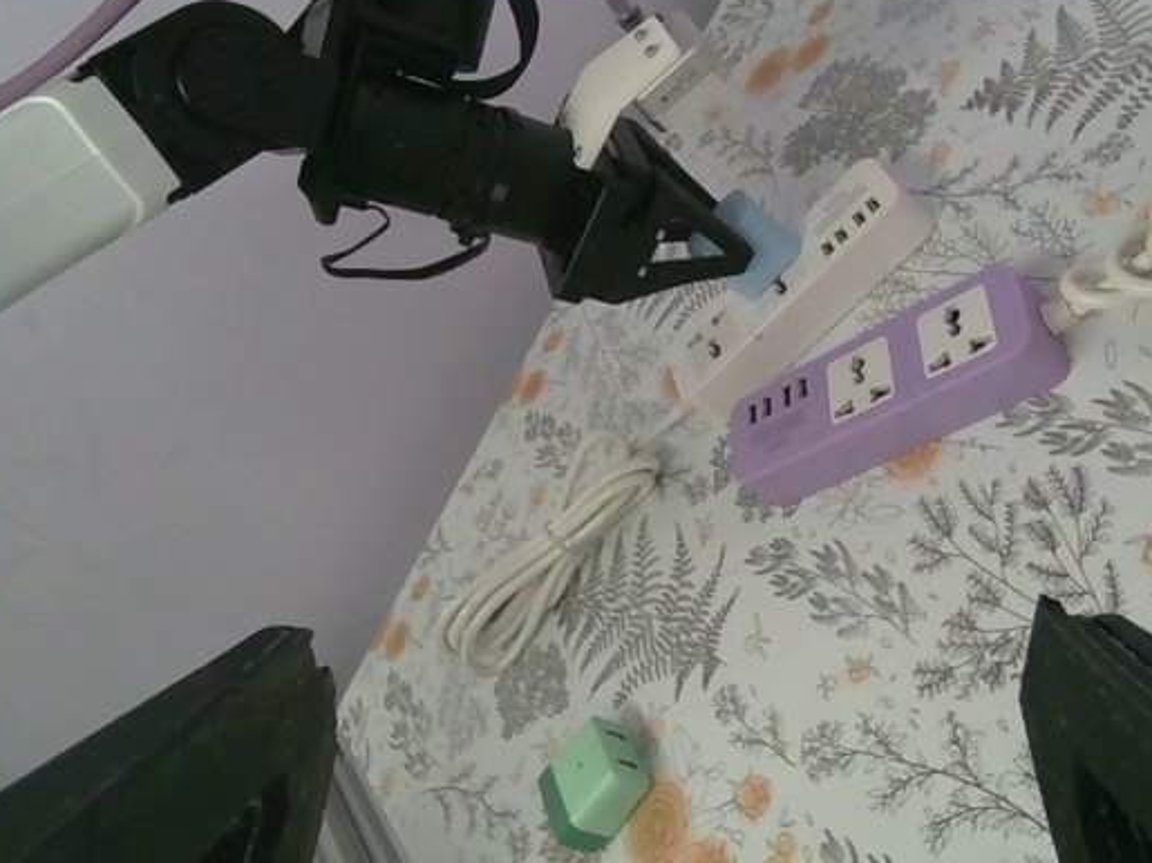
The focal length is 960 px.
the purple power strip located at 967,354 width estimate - 5.4 cm
